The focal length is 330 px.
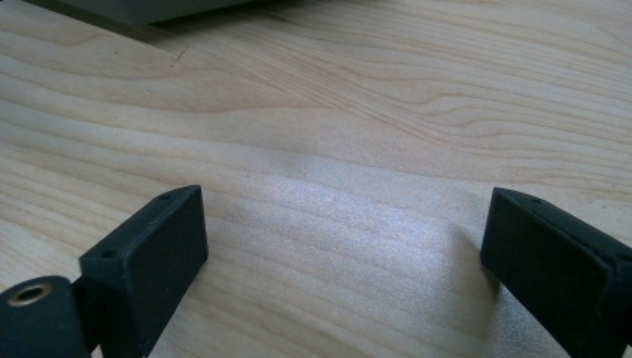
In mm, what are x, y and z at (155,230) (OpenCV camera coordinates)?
(-31, 10, 63)

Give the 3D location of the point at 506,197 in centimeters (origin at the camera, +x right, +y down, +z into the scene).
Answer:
(4.6, 0.5, 7.7)

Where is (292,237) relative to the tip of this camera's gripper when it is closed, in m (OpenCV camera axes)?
(-0.016, 0.011, -0.014)

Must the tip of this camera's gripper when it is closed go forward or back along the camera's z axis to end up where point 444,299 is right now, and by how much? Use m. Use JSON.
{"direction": "back", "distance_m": 0.022}

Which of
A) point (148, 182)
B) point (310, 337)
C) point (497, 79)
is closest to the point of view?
point (310, 337)

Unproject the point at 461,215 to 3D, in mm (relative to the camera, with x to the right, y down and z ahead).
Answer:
(46, 12, 103)

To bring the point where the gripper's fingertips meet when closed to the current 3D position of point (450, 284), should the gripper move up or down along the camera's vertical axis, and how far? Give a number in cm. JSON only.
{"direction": "down", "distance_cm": 2.4}

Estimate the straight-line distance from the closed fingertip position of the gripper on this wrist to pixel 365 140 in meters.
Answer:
0.022

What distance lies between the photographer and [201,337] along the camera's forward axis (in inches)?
3.32

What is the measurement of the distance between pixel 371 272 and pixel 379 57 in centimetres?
9.0

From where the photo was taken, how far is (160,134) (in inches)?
4.51

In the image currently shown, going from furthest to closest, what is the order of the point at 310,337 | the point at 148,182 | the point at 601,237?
the point at 148,182, the point at 310,337, the point at 601,237

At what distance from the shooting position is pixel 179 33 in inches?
5.48

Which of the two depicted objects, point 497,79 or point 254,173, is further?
point 497,79

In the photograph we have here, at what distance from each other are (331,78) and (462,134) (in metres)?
0.054

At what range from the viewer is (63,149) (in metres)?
0.111

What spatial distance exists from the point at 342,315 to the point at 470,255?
0.139 ft

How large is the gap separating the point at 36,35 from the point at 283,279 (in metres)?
0.148

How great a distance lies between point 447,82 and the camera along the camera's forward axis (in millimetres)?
130

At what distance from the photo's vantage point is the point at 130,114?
119mm

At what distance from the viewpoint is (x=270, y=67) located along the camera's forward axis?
131 mm

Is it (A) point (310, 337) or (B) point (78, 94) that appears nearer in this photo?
(A) point (310, 337)

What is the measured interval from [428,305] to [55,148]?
5.16 inches

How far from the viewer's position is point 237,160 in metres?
0.110

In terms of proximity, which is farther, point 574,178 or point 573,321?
point 574,178

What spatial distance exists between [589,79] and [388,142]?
0.094 metres

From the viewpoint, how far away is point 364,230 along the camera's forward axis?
0.100m
